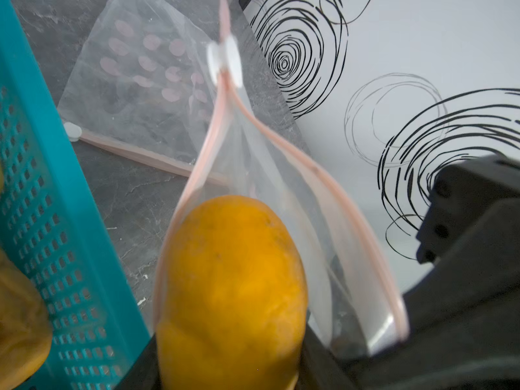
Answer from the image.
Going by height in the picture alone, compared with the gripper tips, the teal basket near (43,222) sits higher.
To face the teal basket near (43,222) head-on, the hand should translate 4.3 inches to the left and 0.7 inches up.
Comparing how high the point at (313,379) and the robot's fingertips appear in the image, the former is lower.
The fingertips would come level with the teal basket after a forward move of 1.8 inches.
